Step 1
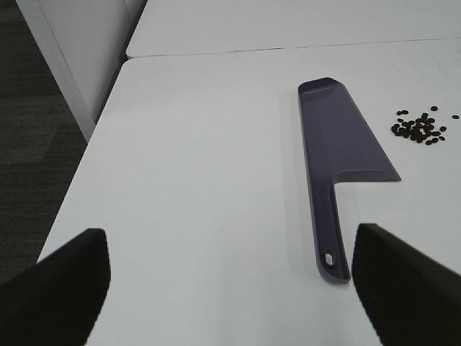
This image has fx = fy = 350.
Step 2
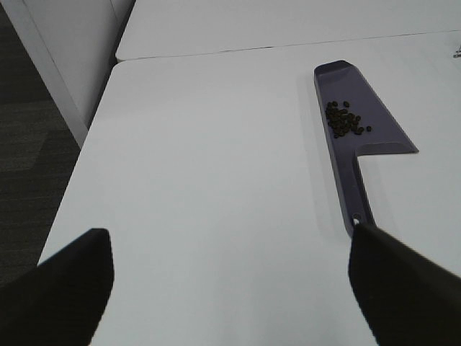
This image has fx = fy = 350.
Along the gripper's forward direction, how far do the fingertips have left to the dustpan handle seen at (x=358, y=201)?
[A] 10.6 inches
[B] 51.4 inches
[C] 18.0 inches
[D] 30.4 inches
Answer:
[A]
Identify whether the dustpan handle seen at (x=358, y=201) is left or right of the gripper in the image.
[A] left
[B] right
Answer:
[B]
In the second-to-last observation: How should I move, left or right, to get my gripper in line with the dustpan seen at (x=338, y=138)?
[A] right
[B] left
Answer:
[A]
